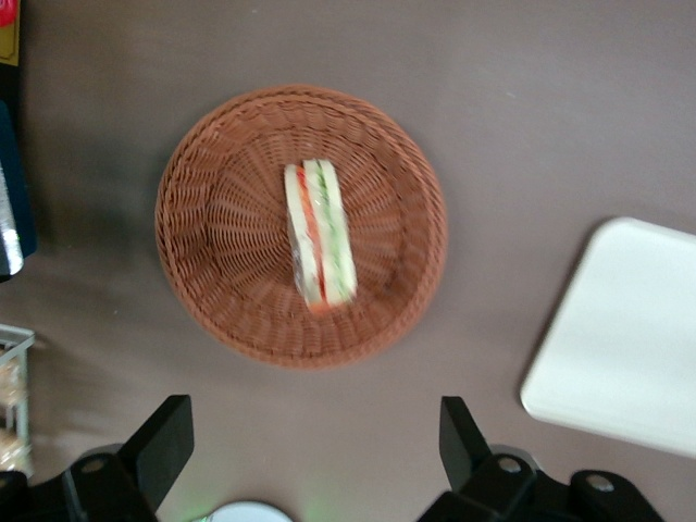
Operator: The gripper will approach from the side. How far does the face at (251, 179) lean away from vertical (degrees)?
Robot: 88
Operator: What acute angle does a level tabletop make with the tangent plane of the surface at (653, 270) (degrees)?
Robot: 0
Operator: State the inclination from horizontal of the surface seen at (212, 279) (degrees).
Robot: 57
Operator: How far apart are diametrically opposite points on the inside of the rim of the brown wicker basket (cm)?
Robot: 28
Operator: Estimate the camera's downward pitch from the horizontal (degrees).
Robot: 72
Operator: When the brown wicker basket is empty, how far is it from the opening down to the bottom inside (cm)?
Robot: 5
